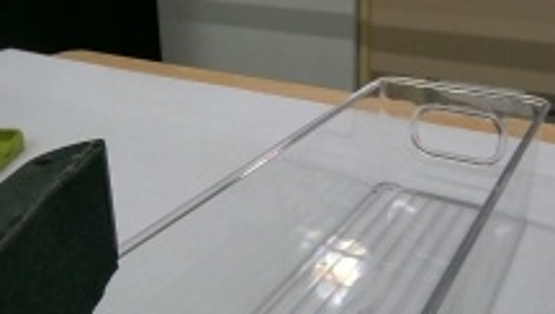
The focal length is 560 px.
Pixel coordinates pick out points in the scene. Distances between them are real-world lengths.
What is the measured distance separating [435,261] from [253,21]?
1.542 meters

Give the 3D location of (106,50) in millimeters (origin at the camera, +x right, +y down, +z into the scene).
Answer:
(-510, -322, 1692)

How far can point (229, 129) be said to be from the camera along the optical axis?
46.2 cm

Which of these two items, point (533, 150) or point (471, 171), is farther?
point (471, 171)

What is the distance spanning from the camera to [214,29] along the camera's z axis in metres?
1.836

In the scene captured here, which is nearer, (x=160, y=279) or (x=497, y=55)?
(x=160, y=279)

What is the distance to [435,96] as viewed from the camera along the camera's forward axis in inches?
12.41

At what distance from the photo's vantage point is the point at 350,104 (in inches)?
12.01

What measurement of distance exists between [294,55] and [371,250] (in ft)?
4.795

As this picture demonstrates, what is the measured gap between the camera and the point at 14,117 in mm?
513

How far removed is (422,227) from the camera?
1.027 ft

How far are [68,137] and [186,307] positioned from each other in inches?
11.35

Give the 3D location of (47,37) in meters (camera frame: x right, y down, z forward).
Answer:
(-0.672, -0.353, 1.660)

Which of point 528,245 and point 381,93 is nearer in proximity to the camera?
point 528,245

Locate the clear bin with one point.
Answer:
(371,271)

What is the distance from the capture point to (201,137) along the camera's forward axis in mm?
449

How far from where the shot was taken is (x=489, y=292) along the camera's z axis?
0.231 metres

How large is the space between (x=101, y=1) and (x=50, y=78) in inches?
44.11
